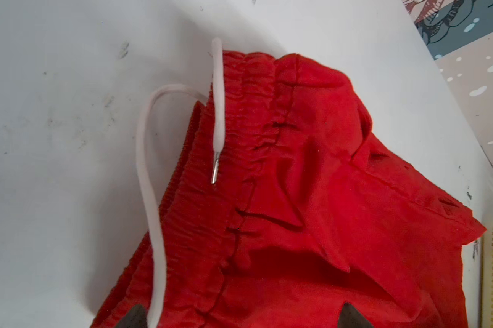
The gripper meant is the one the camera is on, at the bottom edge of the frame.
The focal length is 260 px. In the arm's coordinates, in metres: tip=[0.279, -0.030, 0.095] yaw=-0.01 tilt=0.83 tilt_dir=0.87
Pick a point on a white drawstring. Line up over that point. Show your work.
White drawstring: pixel (218, 79)
Where the gripper would land: (191, 288)
Gap right in the image ≈ 0.007 m
Gap up in the image ≈ 0.098 m
Image right, in the arm's axes = (cos(yaw), sin(yaw)) = (cos(-0.01), sin(-0.01)) = (1.000, -0.010)
Image up, in the arm's axes = (-sin(yaw), cos(yaw)) = (0.010, 1.000)
Move = gap right × image right + gap up × image up = 0.007 × (1.000, -0.010) + 0.098 × (0.010, 1.000) = (0.008, 0.098) m
Goal = tip + move = (0.279, -0.030) + (0.008, 0.098) = (0.287, 0.068) m
Length of the move = √(0.008² + 0.098²) = 0.098 m
Lined up already (within 0.02 m)? 0.098 ≥ 0.02, so no
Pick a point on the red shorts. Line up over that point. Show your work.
Red shorts: pixel (319, 225)
Where the gripper would land: (191, 288)
Gap right in the image ≈ 0.110 m
Gap up in the image ≈ 0.023 m
Image right, in the arm's axes = (cos(yaw), sin(yaw)) = (cos(-0.01), sin(-0.01)) = (1.000, -0.010)
Image up, in the arm's axes = (-sin(yaw), cos(yaw)) = (0.010, 1.000)
Move = gap right × image right + gap up × image up = 0.110 × (1.000, -0.010) + 0.023 × (0.010, 1.000) = (0.110, 0.022) m
Goal = tip + move = (0.279, -0.030) + (0.110, 0.022) = (0.389, -0.008) m
Length of the move = √(0.110² + 0.022²) = 0.112 m
Lined up already (within 0.02 m)? 0.112 ≥ 0.02, so no
